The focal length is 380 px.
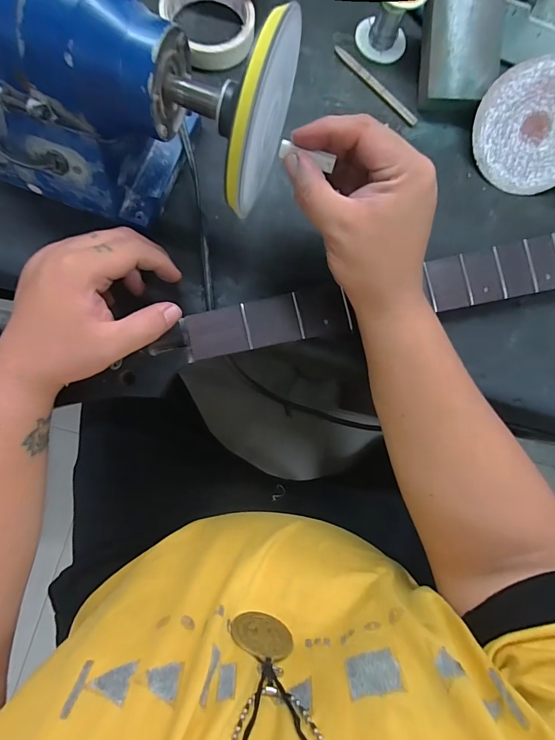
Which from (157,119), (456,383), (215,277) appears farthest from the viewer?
(215,277)

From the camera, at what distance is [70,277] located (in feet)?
0.850

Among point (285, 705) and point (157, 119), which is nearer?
point (285, 705)

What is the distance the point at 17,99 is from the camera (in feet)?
0.794

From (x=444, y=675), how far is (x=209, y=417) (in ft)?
2.885

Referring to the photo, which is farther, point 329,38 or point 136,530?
point 136,530

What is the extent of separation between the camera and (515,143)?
0.375 metres

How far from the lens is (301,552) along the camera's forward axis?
351 millimetres

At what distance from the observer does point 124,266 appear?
27.6 cm

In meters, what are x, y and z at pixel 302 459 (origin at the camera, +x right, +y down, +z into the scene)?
(0.070, 0.253, 1.062)

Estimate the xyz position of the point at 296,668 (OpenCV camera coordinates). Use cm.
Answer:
(1.2, 19.3, 24.3)

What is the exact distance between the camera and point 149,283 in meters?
0.332

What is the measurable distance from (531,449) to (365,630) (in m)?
1.131

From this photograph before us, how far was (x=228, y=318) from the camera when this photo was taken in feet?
1.039

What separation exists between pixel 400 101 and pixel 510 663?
1.576ft

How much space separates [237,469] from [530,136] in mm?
519

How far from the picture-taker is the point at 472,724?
0.607 ft

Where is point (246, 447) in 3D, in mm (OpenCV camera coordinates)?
(-89, 219, 1069)

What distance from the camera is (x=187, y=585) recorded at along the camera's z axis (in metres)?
0.297

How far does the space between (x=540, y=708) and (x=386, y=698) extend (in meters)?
0.082

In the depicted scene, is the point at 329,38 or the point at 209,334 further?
the point at 329,38

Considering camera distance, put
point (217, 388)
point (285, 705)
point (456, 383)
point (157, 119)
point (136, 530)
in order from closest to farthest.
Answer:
point (285, 705) < point (157, 119) < point (456, 383) < point (136, 530) < point (217, 388)

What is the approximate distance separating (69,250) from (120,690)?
274 mm
